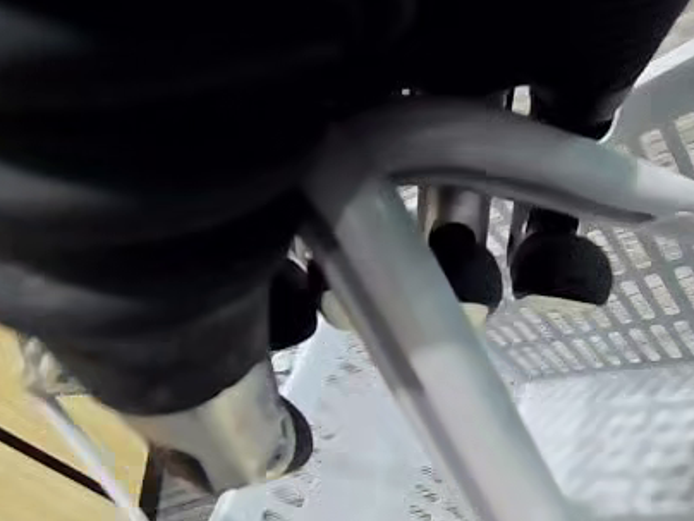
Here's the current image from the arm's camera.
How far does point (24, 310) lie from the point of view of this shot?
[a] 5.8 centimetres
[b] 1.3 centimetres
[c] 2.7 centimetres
[a]
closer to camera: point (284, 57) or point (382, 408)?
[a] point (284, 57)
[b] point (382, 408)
[a]
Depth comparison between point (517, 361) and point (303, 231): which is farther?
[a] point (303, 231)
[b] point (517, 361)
[b]
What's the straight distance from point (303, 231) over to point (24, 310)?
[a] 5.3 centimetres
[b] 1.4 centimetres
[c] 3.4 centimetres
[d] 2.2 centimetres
[c]
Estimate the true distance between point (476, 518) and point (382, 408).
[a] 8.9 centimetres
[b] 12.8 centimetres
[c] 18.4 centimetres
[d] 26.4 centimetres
[d]
